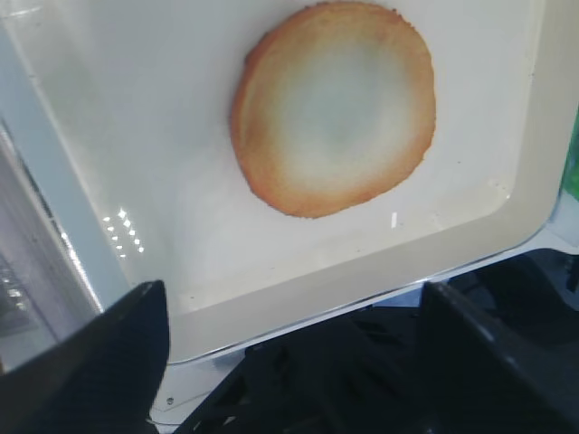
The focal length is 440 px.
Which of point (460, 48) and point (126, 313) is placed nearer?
point (126, 313)

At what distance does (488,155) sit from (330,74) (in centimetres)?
12.8

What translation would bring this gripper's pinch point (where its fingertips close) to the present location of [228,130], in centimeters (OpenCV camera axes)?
(-2.9, -5.7, 7.6)

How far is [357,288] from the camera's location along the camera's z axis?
255mm

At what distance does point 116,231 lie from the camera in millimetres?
205

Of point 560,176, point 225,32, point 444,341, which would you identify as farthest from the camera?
point 560,176

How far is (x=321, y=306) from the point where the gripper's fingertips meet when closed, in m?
0.131

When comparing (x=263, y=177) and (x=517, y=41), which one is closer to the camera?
(x=263, y=177)

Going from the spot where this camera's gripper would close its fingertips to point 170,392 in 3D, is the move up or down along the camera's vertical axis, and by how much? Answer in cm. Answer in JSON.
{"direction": "down", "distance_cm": 20.5}

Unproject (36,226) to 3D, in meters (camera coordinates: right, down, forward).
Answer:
(-0.109, 0.013, 0.192)

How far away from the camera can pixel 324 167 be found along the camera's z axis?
204 millimetres

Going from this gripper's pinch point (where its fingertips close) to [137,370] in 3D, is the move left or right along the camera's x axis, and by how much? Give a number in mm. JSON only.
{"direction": "left", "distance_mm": 35}

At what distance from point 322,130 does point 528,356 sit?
0.132m

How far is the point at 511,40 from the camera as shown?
0.223 metres

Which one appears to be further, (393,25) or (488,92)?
(488,92)

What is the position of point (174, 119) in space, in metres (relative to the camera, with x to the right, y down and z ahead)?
(-0.049, -0.032, 0.187)

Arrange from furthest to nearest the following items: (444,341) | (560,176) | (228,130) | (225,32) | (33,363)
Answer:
(560,176) > (228,130) > (225,32) > (444,341) > (33,363)

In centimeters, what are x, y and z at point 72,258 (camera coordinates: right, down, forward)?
(-10.0, 2.8, 20.6)

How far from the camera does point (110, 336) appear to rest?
8.8 centimetres

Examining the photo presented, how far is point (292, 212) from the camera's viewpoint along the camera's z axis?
0.693 feet

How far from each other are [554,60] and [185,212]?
197 millimetres

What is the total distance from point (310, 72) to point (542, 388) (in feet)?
0.463

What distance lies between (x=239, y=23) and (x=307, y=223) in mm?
109

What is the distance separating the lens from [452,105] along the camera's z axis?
23.2cm

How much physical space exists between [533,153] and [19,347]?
0.957 ft

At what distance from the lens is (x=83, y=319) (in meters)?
0.223

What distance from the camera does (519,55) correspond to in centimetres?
23.0
